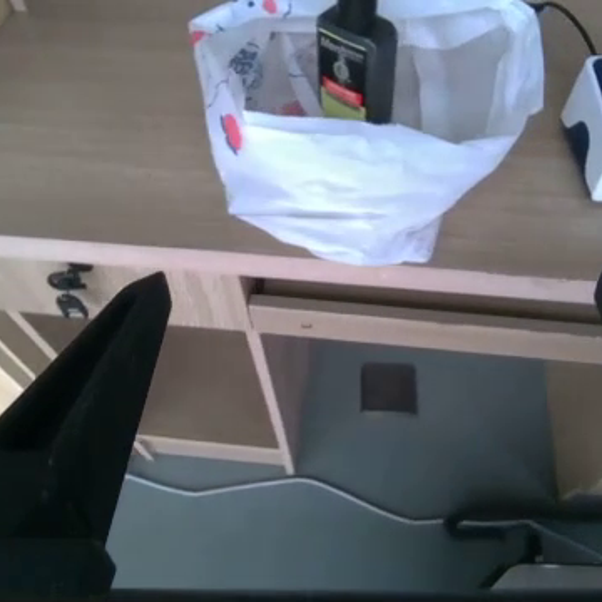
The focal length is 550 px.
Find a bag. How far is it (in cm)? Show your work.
Position in the image: (348, 168)
Edges: (208, 132), (522, 132)
Size in the image = 522 - 208 = 314 px
Actual size ≈ 22.7 cm
Depth = focal length * actual size / size in the image = 550 * 22.7 / 314 = 39.8 cm
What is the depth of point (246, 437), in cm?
94.7
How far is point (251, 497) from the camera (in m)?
1.018
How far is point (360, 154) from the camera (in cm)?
35.9
